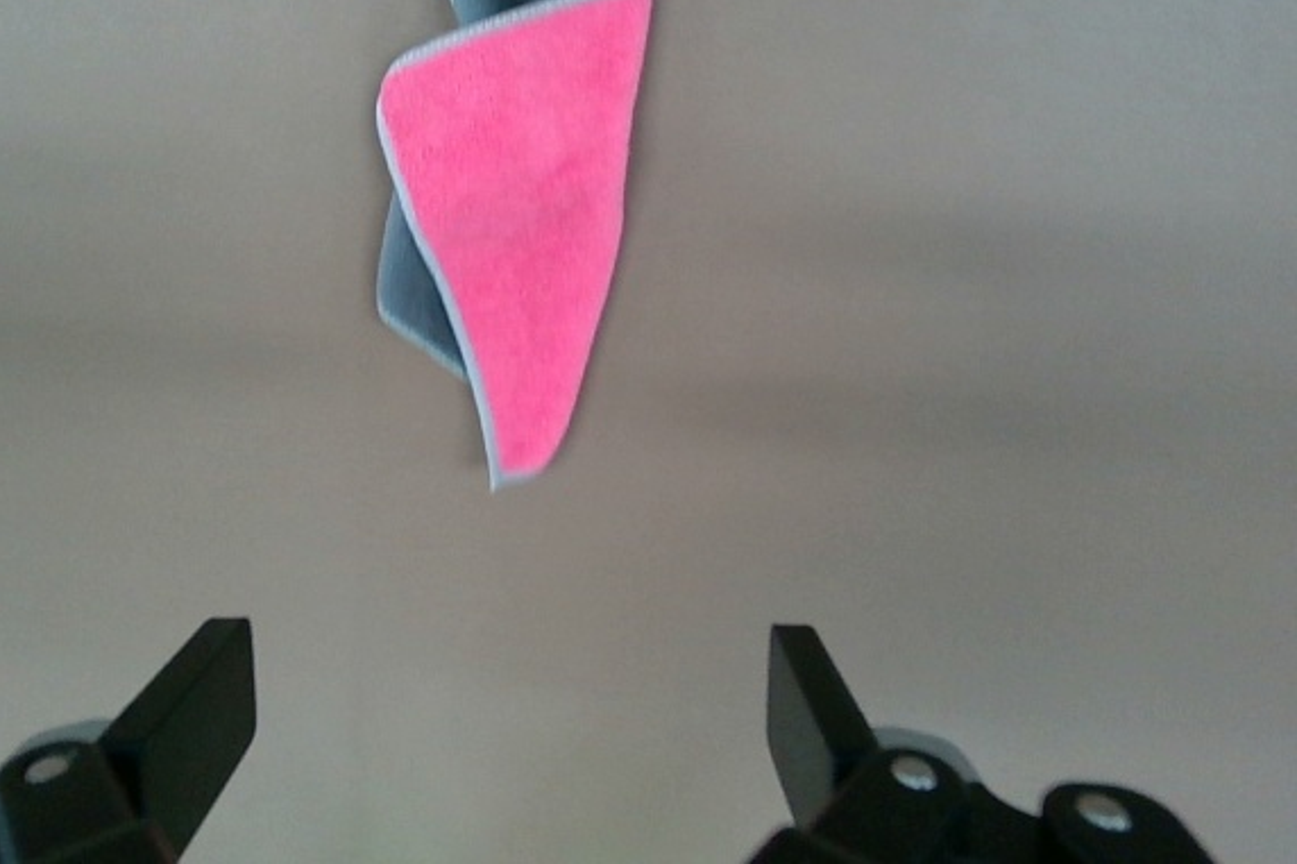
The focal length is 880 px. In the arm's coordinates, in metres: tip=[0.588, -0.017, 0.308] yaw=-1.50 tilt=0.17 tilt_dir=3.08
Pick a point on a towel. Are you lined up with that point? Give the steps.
Towel: pixel (504, 116)
Where the gripper would land: (562, 270)
Error right in the image ≈ -0.026 m
Error up in the image ≈ 0.079 m
Image right, in the arm's axes = (cos(yaw), sin(yaw)) = (cos(-1.50), sin(-1.50)) = (0.071, -0.997)
Image up, in the arm's axes = (-sin(yaw), cos(yaw)) = (0.997, 0.071)
Move = error right × image right + error up × image up = -0.026 × (0.071, -0.997) + 0.079 × (0.997, 0.071) = (0.077, 0.032) m
Goal = tip + move = (0.588, -0.017) + (0.077, 0.032) = (0.665, 0.015) m
Distance to move = √(0.077² + 0.032²) = 0.083 m
Lined up (within 0.02 m)? 0.083 ≥ 0.02, so no
